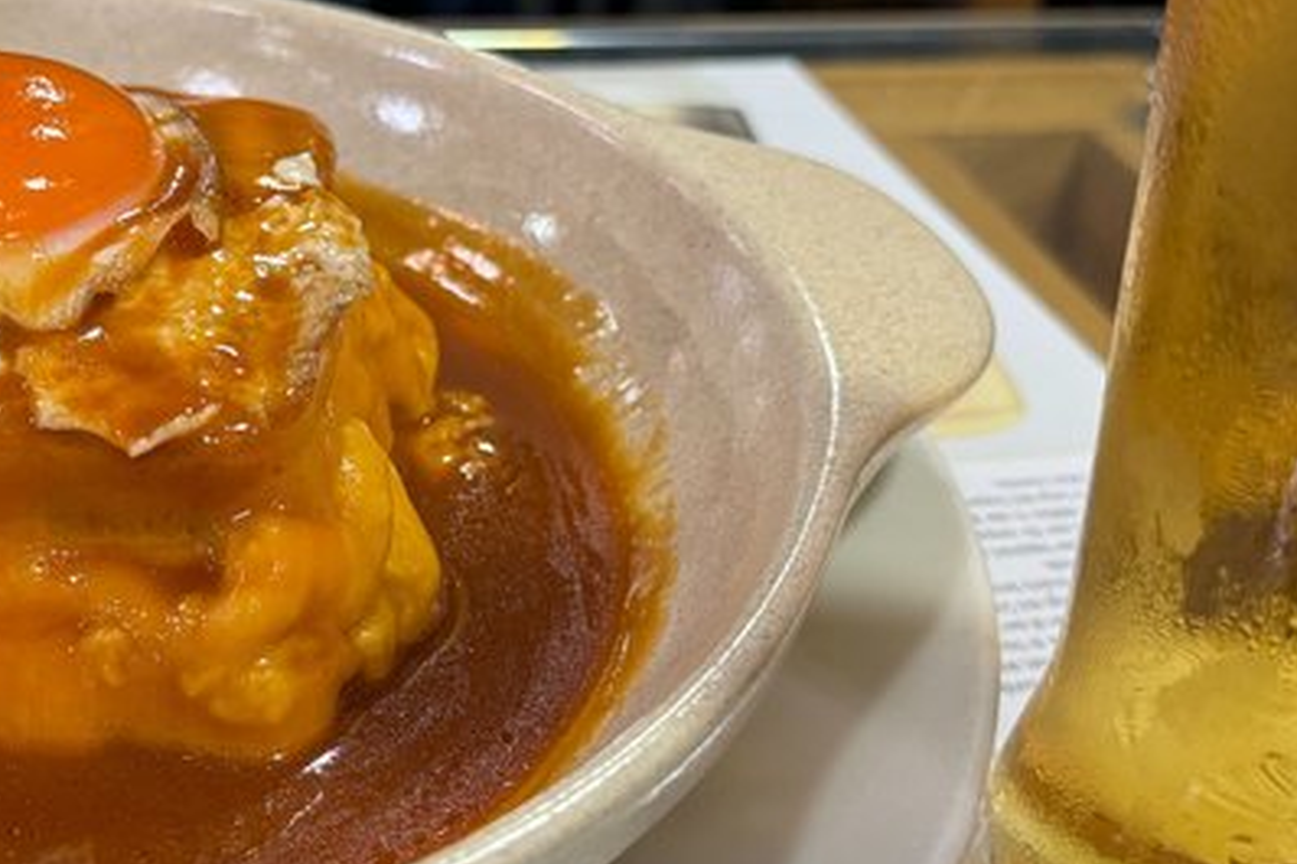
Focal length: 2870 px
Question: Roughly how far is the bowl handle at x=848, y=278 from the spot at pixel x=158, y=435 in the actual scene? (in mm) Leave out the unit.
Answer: 92

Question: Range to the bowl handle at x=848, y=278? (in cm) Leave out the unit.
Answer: 35.4

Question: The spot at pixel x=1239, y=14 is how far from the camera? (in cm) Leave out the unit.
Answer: 28.4

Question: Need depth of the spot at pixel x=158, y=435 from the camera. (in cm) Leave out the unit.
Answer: 31.4

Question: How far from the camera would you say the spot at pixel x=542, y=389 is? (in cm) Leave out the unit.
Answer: 37.7

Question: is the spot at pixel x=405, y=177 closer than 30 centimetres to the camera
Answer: No.

